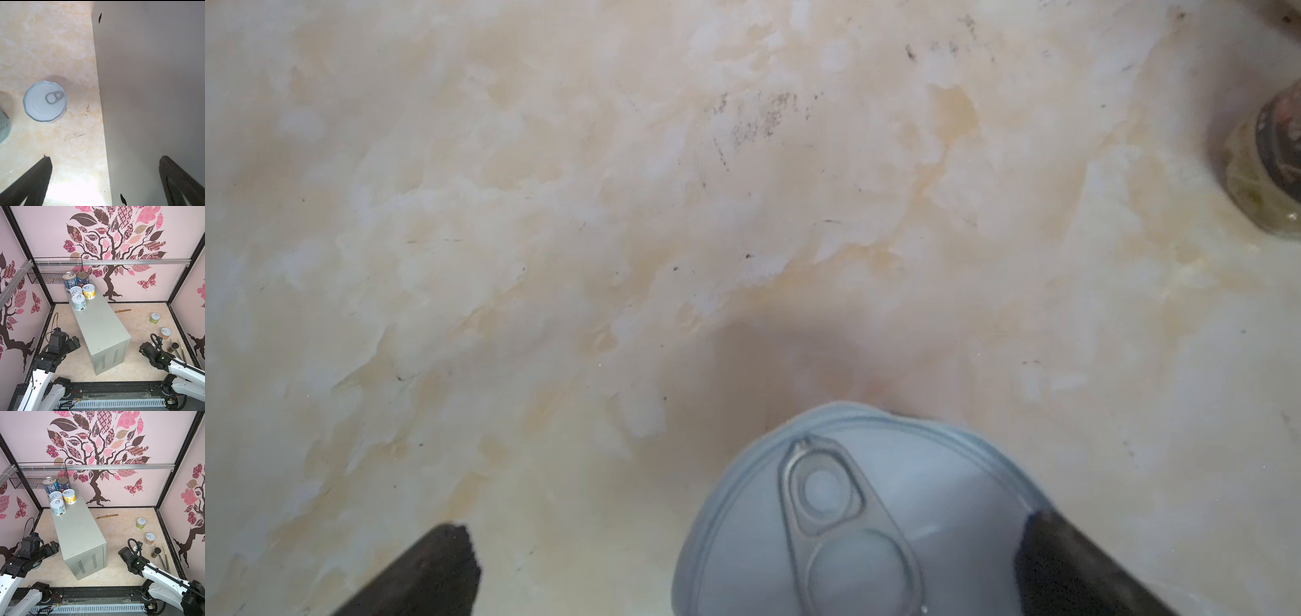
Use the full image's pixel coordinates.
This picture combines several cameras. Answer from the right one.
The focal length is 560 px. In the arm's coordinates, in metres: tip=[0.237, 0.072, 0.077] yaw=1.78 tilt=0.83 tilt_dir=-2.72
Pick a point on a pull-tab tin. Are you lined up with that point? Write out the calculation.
Pull-tab tin: at (840, 583)
Going straight down, the gripper lands at: (748, 538)
Gap right in the image ≈ 0.016 m
Gap up in the image ≈ -0.006 m
Image right, in the arm's axes = (cos(yaw), sin(yaw)) = (cos(1.78), sin(1.78)) = (-0.208, 0.978)
Image up, in the arm's axes = (-sin(yaw), cos(yaw)) = (-0.978, -0.208)
Move = gap right · image right + gap up · image up = 0.016 · (-0.208, 0.978) + (-0.006) · (-0.978, -0.208) = (0.003, 0.017) m
Goal = tip + move = (0.237, 0.072) + (0.003, 0.017) = (0.240, 0.089) m
Length of the move = √(0.003² + 0.017²) = 0.017 m
Lined up (within 0.02 m)? 0.017 < 0.02, so yes
